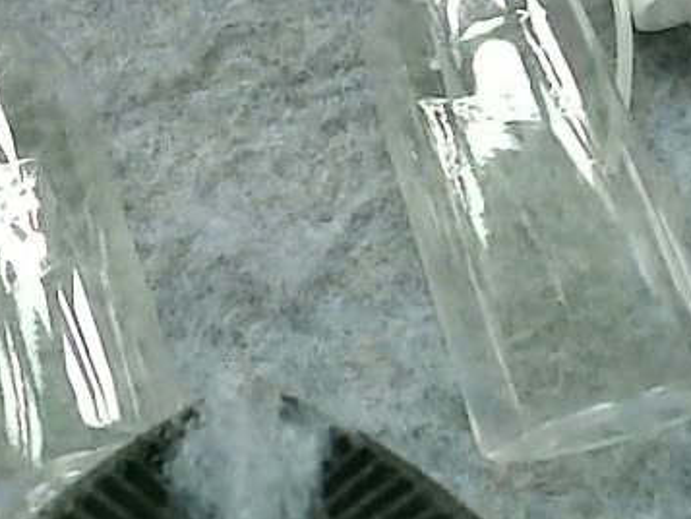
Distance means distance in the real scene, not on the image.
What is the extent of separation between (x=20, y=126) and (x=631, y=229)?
0.398 feet

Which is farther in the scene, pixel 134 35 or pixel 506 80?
pixel 134 35

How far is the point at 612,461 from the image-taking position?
0.163 m

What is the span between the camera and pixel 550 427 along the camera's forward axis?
165mm

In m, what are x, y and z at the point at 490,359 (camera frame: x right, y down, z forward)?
(0.028, 0.019, 0.170)

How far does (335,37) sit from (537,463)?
0.103 meters

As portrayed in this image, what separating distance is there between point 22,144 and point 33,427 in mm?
54

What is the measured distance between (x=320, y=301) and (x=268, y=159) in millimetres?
35

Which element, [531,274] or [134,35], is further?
[134,35]

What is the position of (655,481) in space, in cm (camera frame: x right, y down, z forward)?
(5.5, 4.0, 16.2)

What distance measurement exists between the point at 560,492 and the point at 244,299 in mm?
70

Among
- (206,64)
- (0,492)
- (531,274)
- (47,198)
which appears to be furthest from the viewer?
(206,64)

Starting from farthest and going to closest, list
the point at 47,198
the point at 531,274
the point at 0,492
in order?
1. the point at 531,274
2. the point at 47,198
3. the point at 0,492

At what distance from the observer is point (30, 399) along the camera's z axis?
13.8 centimetres

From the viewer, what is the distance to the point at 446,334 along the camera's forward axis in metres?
0.173

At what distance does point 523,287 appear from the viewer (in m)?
0.176

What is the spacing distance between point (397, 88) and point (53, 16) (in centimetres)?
8.4

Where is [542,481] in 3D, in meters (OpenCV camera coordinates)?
(0.036, 0.040, 0.162)

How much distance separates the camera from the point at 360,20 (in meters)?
0.204

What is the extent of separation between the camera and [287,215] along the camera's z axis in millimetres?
184

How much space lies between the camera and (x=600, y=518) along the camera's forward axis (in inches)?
6.28

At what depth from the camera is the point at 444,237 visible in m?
0.181
